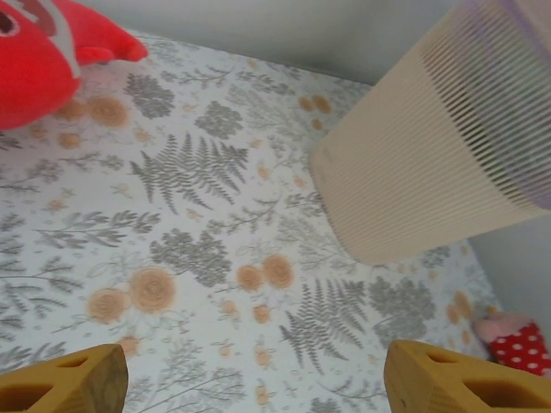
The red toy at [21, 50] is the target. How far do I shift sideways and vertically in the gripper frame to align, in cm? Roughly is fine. left 16 cm, up 7 cm
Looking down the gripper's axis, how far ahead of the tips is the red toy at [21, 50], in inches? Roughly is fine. roughly 8 in
